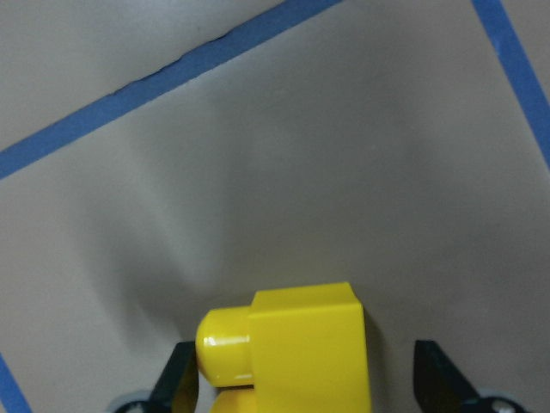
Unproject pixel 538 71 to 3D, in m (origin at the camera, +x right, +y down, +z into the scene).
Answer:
(0.101, -0.053, 0.153)

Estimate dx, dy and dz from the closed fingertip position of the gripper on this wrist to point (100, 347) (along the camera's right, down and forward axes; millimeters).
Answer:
(-84, -1, 2)

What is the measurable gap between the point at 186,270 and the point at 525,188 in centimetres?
13.8

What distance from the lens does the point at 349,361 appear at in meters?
0.127

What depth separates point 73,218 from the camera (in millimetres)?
160

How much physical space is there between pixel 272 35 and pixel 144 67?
5.2cm

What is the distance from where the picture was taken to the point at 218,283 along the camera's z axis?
0.160 m

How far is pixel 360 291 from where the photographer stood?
0.522 feet

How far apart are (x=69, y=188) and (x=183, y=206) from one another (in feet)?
0.152

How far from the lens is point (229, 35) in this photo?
155mm

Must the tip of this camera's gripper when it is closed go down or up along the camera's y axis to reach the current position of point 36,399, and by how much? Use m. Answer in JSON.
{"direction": "down", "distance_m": 0.022}

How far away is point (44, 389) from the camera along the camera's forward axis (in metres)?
0.164

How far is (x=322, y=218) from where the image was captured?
158 mm

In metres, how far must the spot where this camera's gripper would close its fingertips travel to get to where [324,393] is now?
0.033

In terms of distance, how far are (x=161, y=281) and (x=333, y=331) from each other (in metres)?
0.073

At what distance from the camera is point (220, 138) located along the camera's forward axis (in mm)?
157

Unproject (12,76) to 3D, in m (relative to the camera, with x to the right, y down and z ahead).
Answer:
(-0.105, -0.052, 0.158)

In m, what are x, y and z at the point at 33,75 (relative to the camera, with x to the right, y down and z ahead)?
(-0.096, -0.053, 0.157)

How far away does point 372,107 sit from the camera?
15.5 centimetres

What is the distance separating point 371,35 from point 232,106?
0.060 meters

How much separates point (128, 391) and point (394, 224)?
12.7 cm

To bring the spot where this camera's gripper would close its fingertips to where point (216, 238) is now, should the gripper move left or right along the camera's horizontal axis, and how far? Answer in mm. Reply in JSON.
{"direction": "left", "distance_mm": 37}
